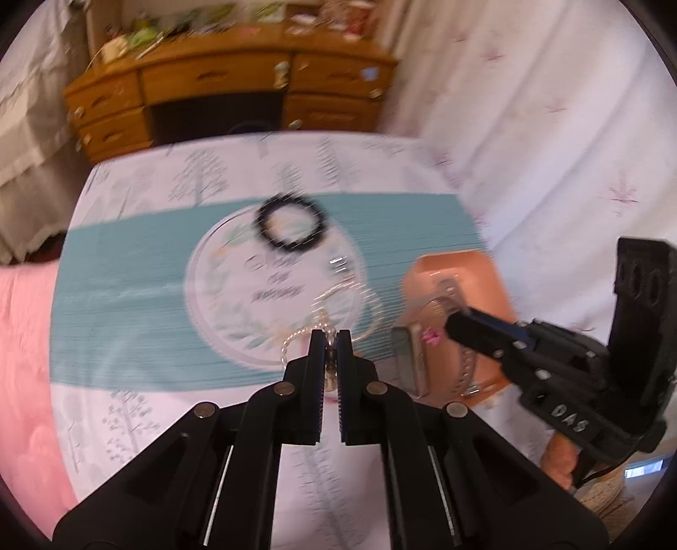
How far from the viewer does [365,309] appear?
291mm

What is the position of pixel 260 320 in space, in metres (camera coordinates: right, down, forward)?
(-0.075, 0.057, 0.262)

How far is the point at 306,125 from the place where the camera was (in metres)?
0.85

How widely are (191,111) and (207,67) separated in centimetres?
17.3

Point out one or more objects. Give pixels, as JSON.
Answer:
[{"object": "pearl necklace", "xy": [296, 336]}]

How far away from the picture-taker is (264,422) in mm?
62

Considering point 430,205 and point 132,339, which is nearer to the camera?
point 132,339

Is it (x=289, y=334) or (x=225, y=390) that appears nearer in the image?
(x=225, y=390)

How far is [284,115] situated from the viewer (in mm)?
793

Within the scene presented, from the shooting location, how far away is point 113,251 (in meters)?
0.26

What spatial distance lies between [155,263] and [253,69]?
699 millimetres

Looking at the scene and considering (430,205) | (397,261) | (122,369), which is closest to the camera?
(122,369)

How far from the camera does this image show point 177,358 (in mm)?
223

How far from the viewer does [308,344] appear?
0.856 feet

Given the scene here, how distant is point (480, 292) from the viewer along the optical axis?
33.0 centimetres

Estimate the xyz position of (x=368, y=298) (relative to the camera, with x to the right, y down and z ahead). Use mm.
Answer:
(42, 37, 298)

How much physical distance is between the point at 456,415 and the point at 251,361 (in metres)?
0.22

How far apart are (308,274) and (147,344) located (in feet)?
0.67
